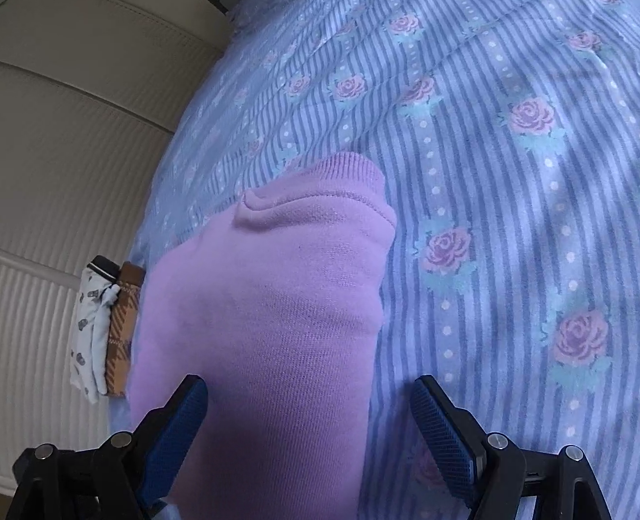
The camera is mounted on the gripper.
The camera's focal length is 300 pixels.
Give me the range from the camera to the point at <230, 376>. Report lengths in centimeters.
10.7
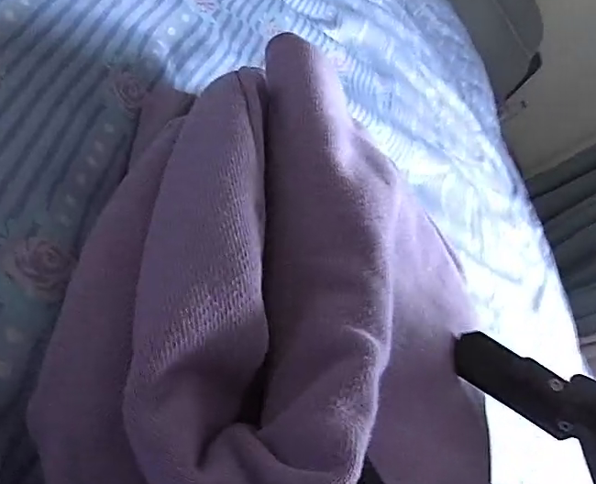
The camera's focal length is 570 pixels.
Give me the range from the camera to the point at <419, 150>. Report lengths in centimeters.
43.3
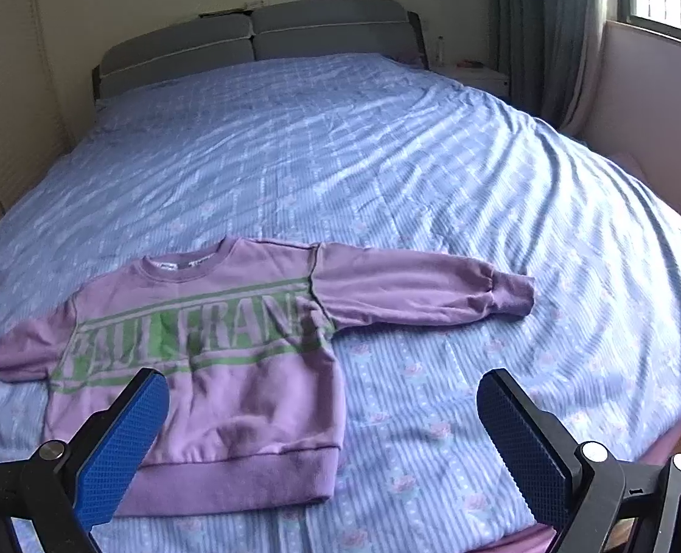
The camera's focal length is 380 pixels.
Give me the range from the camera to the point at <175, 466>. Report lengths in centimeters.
31.3
